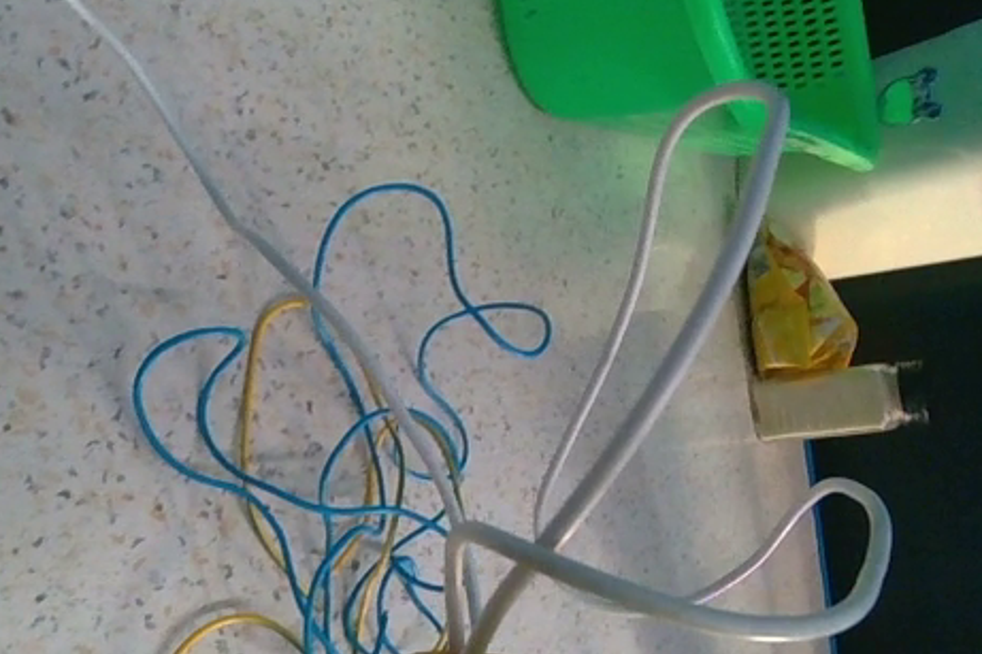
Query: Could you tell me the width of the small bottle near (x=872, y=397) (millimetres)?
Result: 42 mm
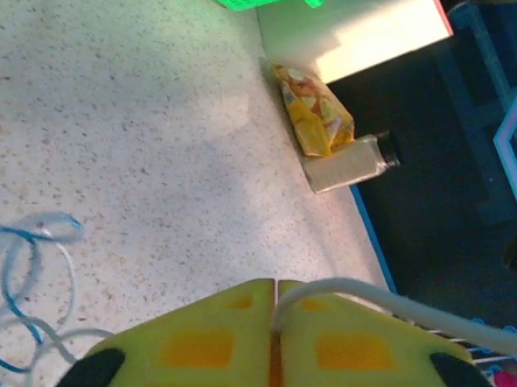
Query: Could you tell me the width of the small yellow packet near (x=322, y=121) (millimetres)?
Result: 58 mm
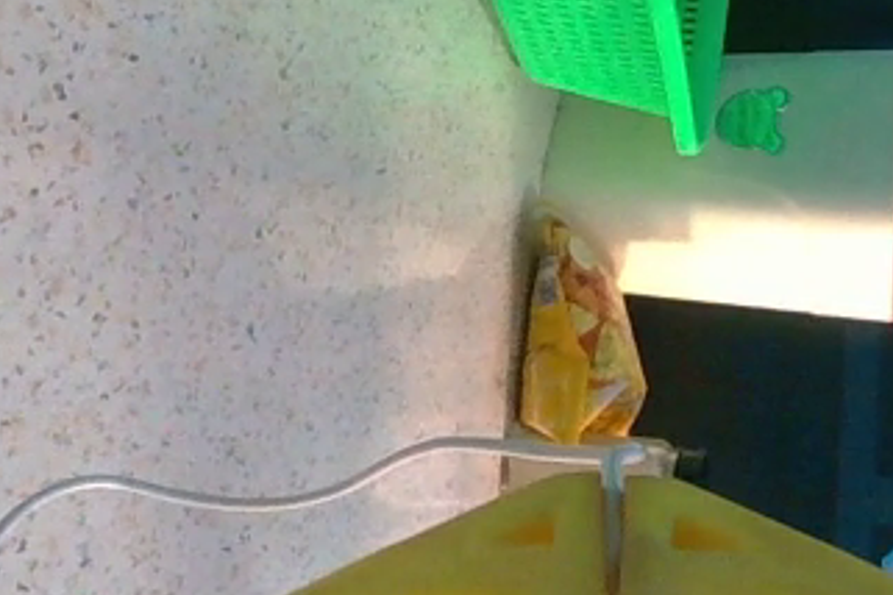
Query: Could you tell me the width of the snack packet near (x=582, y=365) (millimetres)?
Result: 55 mm
